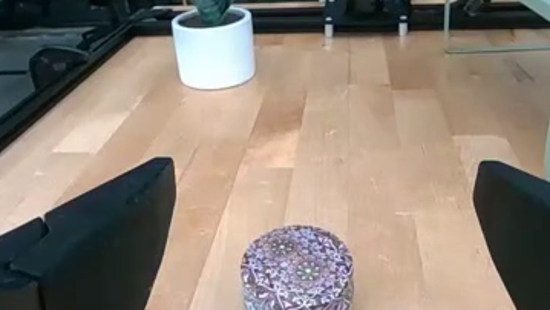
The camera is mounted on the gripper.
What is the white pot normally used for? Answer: It is normally used to hold a growing plant.
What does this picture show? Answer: Two black gripper fingers are over a light wooden floor, with a round purple-patterned object between them and a white plant pot in the background.
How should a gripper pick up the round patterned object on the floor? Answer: Close the fingers gently around its sides and lift it straight up, keeping it level.
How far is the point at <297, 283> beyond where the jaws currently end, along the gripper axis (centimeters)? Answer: 11.7 cm
